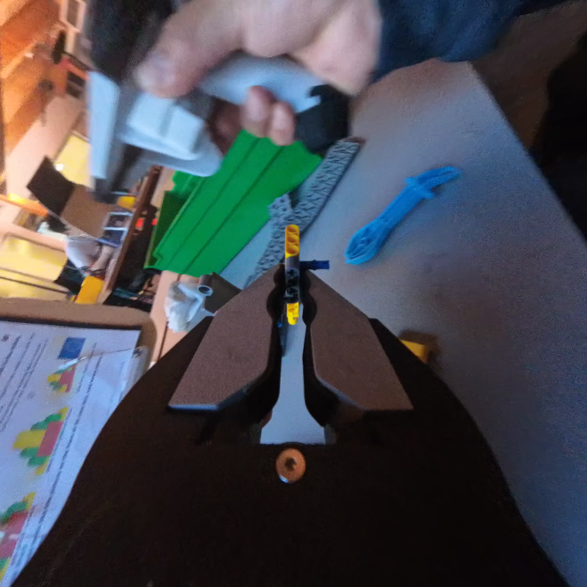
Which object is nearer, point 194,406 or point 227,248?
point 194,406

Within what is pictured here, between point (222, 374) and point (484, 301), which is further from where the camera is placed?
point (484, 301)

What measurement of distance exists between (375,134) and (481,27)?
118 millimetres

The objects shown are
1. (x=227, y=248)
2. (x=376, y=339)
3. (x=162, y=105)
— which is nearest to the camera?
(x=376, y=339)

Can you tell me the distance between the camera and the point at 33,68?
4.420 metres

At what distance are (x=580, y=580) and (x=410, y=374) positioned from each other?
0.106 meters

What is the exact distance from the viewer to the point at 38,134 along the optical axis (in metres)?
4.822

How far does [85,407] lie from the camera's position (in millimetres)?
320

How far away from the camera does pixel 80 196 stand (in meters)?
1.664

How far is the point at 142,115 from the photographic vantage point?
5.31 inches

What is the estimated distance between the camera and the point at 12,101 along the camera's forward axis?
14.359 feet

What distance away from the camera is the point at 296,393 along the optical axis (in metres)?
0.213

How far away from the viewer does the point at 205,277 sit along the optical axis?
0.404ft

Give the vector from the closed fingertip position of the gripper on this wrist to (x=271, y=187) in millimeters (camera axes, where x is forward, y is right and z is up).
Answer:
(157, -27, 118)

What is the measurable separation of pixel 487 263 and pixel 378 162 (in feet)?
0.458

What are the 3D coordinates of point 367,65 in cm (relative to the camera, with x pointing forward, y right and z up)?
(13.5, 4.1, 12.5)

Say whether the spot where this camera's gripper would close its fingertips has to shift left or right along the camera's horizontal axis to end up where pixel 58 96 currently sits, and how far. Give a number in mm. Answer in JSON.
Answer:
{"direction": "left", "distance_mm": 4618}

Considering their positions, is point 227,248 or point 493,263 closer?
point 493,263

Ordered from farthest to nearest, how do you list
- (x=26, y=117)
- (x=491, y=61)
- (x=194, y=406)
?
(x=26, y=117) > (x=491, y=61) > (x=194, y=406)

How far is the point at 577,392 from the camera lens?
0.103 metres

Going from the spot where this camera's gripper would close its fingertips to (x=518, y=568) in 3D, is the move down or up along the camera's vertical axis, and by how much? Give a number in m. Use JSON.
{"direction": "down", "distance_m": 0.059}

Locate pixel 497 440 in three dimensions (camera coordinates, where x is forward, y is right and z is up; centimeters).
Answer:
(11.6, 9.6, -6.9)

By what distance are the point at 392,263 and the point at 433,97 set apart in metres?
0.148

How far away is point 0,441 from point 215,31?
1.494 feet

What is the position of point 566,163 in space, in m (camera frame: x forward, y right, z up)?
(0.213, 0.236, 0.113)

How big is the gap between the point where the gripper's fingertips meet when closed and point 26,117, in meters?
7.524

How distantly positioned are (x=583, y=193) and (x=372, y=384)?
0.255m
